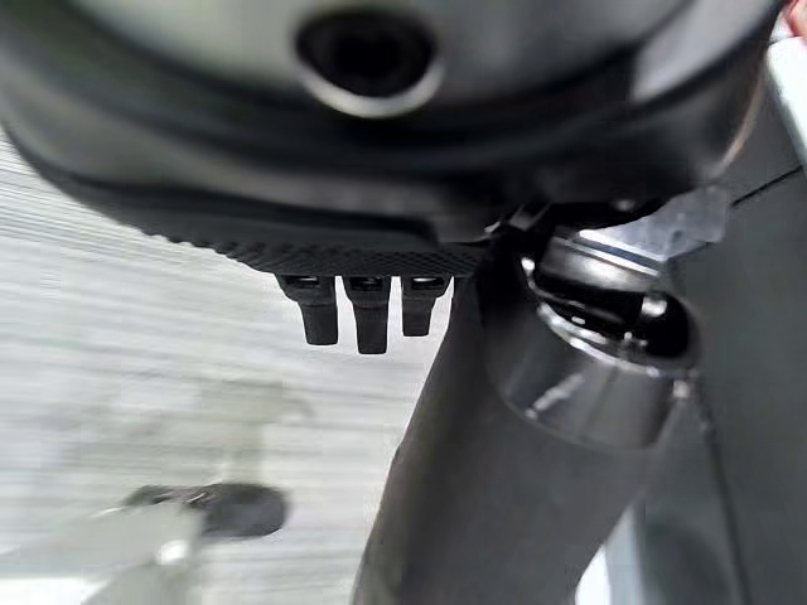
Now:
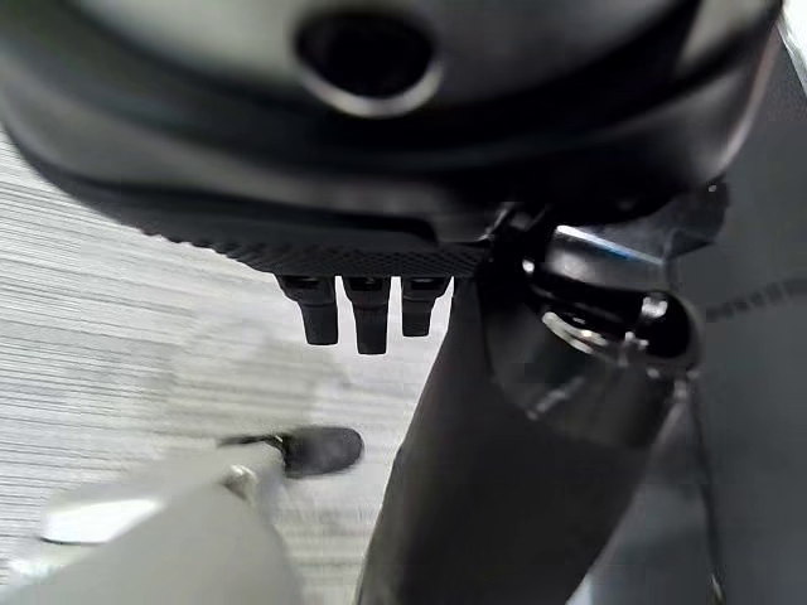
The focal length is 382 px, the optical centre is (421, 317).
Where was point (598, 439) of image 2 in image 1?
on the gripper
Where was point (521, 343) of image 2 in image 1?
on the gripper
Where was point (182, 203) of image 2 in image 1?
on the gripper
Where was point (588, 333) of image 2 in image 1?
moved
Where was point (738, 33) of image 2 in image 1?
on the gripper
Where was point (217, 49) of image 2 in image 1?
on the gripper
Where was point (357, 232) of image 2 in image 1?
on the gripper
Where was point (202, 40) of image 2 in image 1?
on the gripper
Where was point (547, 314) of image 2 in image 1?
moved
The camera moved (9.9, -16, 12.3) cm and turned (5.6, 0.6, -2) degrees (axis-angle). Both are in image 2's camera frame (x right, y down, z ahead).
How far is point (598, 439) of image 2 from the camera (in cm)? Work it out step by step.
Same point in image 1: it moves with the camera, so can't triangulate
Depth by eye ≈ 7.6 cm
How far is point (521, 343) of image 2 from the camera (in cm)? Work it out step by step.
Same point in image 1: it moves with the camera, so can't triangulate
Depth by eye ≈ 7.7 cm
